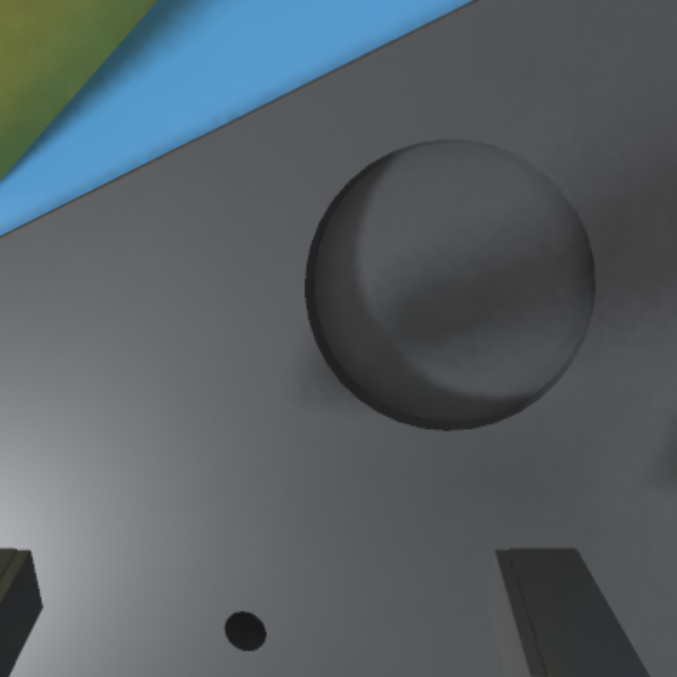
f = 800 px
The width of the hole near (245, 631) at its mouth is 0.3 inches.
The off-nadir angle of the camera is 15 degrees.
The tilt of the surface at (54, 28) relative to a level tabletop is 90 degrees.
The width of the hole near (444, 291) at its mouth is 1.7 inches.
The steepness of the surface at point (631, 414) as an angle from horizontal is 0 degrees.
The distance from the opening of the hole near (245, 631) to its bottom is 0.3 inches.
